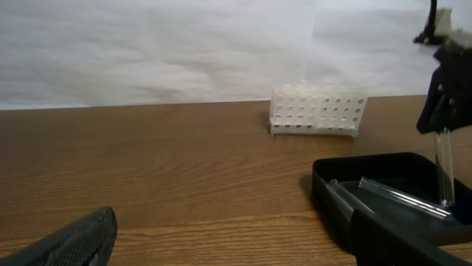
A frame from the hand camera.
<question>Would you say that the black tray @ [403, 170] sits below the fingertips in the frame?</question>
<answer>no</answer>
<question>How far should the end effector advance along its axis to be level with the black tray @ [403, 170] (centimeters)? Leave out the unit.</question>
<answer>25.5</answer>
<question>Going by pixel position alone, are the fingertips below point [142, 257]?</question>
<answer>no</answer>
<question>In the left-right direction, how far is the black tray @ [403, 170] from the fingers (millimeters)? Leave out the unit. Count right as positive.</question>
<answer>257</answer>
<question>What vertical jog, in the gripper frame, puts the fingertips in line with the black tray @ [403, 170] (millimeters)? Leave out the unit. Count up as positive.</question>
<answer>-145</answer>
